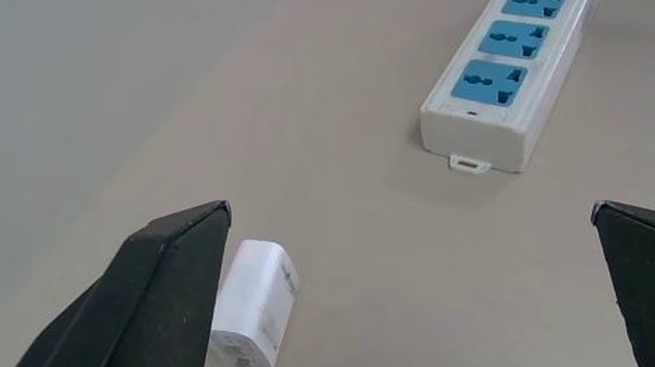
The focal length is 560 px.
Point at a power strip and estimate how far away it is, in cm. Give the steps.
Pixel: (512, 60)
Endpoints: (467, 34), (564, 78)
Span in pixels = √((564 - 467)² + (78 - 34)²) = 107 px
Real span ≈ 6.3 cm
Distance from the camera = focal length × real span / span in pixels = 560 × 6.3 / 107 = 33.0 cm
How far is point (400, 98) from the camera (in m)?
0.357
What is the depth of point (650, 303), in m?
0.085
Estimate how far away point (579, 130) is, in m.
0.310
